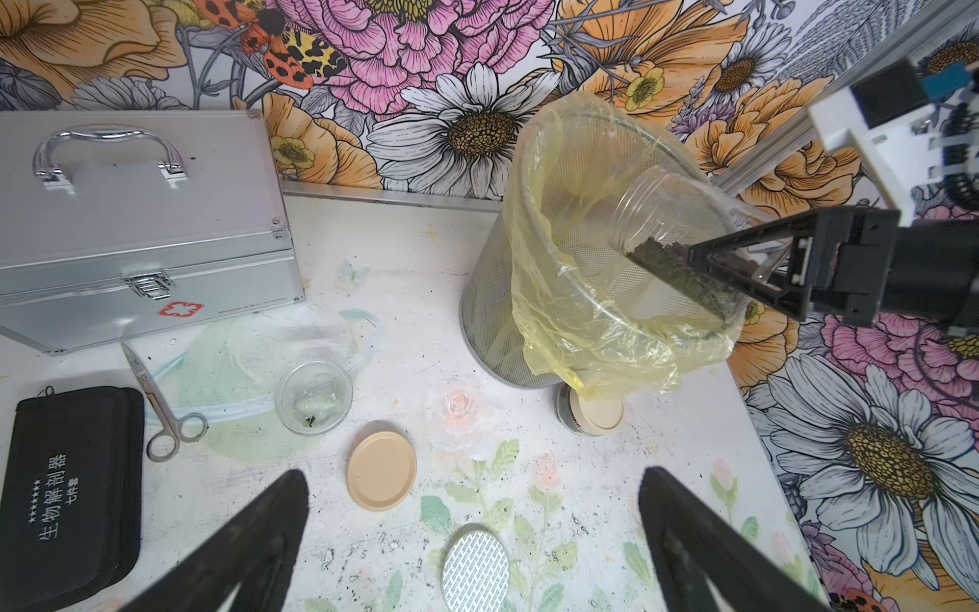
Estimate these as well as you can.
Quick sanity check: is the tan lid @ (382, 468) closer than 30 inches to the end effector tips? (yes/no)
yes
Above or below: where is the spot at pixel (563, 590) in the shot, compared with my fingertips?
below
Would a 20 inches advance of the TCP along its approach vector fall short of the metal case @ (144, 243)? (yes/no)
no
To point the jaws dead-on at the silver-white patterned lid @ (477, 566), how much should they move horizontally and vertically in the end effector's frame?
left by 0.1 inches and down by 13.9 inches
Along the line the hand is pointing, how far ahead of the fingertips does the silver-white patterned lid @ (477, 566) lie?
approximately 6.3 inches
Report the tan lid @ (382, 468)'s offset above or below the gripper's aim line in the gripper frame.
down by 10.3 inches
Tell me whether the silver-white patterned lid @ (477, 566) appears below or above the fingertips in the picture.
below
